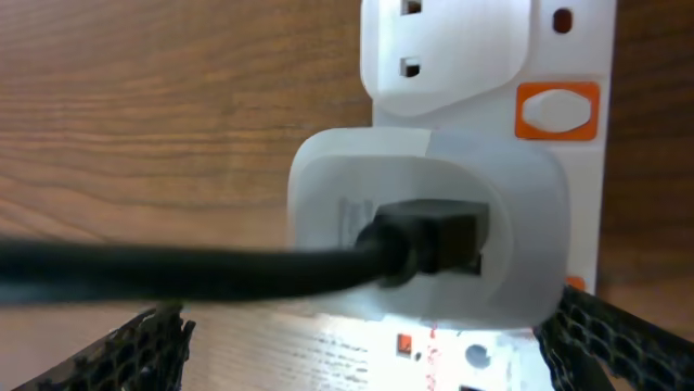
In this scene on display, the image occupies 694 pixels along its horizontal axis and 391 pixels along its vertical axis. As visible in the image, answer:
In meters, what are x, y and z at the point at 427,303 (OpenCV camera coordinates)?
(0.019, 0.024, 0.078)

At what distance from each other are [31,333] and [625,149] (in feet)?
1.250

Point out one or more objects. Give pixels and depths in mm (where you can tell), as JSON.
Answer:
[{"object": "orange switch", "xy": [555, 112], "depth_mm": 95}, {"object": "plug", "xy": [325, 174], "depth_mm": 87}, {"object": "socket", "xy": [378, 353], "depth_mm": 120}, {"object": "cable", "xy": [163, 272]}]

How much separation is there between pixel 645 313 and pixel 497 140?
82mm

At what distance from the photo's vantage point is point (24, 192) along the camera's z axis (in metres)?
0.258

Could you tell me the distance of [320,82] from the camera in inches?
5.93

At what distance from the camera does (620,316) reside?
0.224 feet

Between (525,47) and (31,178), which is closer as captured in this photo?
(525,47)

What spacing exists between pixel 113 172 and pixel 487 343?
0.724 feet

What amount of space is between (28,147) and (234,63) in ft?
0.636

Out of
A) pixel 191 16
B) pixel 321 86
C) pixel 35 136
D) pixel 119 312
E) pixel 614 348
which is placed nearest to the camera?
pixel 614 348

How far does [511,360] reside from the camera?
4.03 inches

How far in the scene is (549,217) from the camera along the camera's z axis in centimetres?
7.1

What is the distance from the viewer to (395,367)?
0.384 ft

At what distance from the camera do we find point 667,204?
0.104m

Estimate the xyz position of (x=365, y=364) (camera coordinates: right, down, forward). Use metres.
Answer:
(0.010, 0.073, 0.150)

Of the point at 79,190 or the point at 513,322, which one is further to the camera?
the point at 79,190

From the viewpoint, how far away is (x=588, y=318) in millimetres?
72
